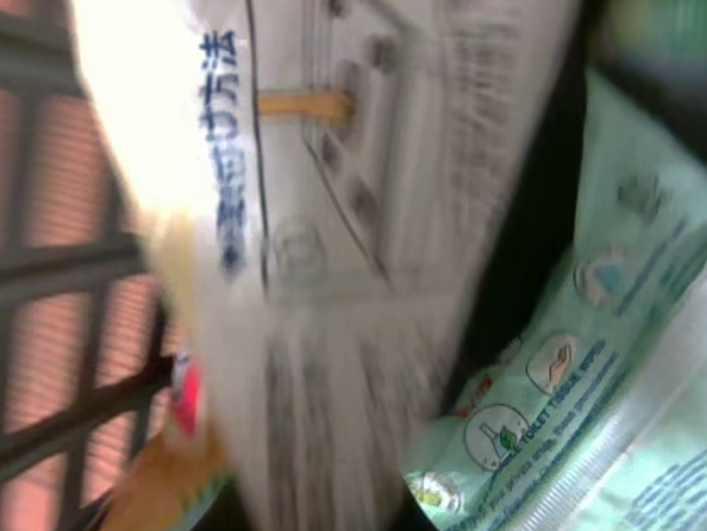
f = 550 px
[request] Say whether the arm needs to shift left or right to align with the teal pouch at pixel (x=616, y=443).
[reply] right
